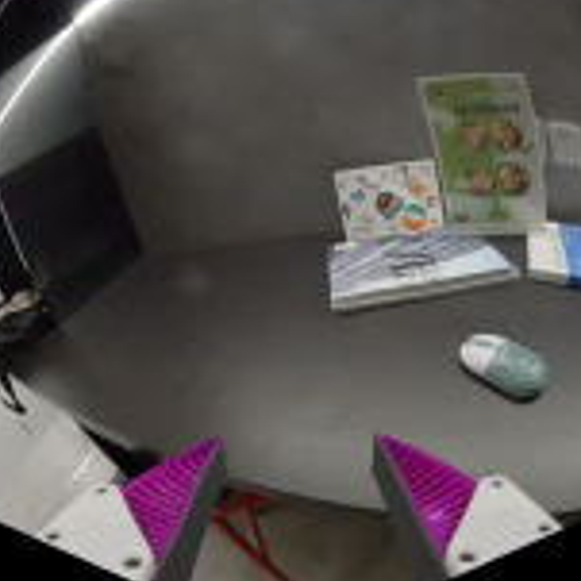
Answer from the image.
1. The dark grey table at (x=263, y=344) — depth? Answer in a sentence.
Its depth is about 46.3 centimeters.
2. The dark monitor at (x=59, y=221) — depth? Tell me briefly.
74.7 centimeters or so.
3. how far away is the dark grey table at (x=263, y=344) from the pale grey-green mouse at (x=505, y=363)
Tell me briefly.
About 31.3 centimeters.
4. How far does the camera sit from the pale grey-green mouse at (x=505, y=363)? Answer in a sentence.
That's 28.6 centimeters.
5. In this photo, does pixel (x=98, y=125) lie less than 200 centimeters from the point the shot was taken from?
yes
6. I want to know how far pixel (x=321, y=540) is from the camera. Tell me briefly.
Estimated at 103.9 centimeters.
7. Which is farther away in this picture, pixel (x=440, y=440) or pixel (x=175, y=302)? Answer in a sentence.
Pixel (x=175, y=302) is the farther one.
